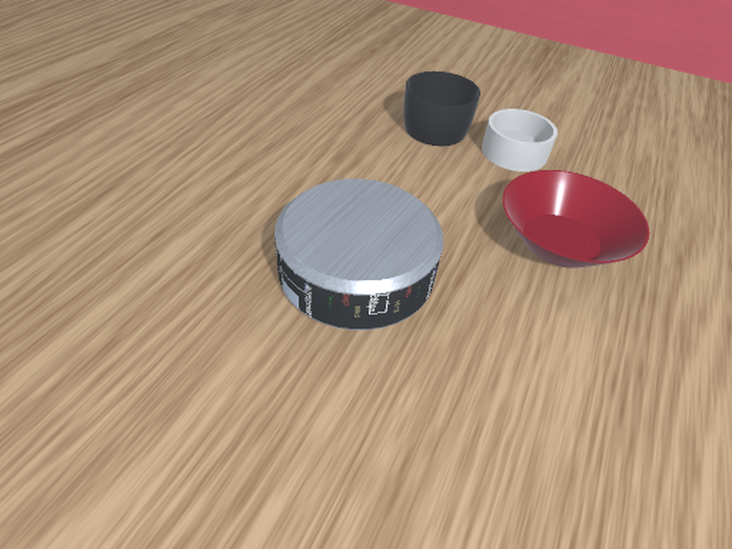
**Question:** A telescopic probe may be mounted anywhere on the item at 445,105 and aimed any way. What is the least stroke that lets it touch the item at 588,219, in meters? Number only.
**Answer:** 0.071

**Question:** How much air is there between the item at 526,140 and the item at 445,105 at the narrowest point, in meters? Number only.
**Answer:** 0.011

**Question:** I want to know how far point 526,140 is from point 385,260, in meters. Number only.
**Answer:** 0.201

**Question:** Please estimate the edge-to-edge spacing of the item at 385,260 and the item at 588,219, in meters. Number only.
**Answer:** 0.044

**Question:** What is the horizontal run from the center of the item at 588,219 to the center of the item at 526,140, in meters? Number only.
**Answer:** 0.097

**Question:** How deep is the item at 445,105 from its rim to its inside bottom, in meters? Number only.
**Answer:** 0.028

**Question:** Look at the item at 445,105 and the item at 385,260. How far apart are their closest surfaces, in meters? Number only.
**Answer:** 0.097

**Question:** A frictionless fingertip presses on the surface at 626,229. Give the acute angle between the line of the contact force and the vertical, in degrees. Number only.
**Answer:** 51

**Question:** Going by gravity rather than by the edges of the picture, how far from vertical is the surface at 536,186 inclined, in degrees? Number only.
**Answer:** 39

